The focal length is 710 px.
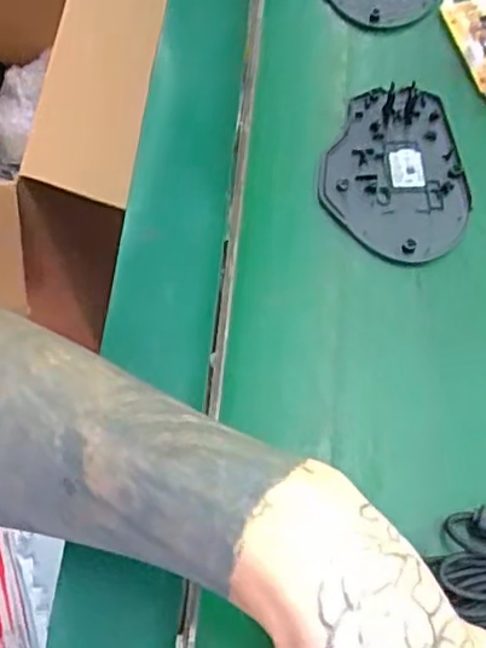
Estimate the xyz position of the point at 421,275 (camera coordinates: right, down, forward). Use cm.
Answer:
(8.7, -2.3, 35.4)

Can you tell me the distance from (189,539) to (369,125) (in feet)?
0.90

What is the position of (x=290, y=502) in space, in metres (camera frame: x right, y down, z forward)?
(0.014, 0.052, 0.203)

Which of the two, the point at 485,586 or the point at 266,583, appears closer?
the point at 266,583

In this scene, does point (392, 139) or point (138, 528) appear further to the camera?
point (392, 139)

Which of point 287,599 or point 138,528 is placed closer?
point 287,599

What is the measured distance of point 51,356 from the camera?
0.24m

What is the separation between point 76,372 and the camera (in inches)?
9.37

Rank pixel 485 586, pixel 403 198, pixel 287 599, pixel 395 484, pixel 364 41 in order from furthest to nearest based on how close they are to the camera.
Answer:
pixel 364 41 → pixel 403 198 → pixel 395 484 → pixel 485 586 → pixel 287 599

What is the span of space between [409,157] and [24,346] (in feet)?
0.77

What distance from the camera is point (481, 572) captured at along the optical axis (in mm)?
275

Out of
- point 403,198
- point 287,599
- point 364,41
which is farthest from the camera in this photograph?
point 364,41

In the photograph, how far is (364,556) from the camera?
0.20m

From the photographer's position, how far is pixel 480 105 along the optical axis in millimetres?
414

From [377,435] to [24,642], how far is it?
250 mm

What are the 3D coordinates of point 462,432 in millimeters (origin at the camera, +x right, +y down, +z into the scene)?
(96, 48, 312)

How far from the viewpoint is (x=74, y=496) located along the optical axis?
22.3cm

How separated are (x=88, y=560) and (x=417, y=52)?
1.100 feet

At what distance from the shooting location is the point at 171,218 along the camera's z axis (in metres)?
0.36

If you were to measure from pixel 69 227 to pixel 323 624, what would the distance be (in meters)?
0.41

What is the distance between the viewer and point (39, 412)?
0.23 meters

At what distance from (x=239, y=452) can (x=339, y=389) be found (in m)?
0.12

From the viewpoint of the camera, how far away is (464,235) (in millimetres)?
365
